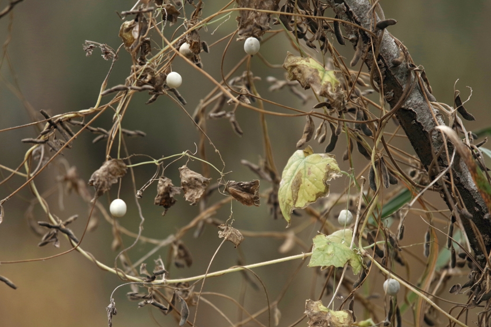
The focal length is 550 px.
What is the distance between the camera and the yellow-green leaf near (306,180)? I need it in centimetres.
39.0 cm.
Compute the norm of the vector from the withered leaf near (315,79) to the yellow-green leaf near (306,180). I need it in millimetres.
72 mm.
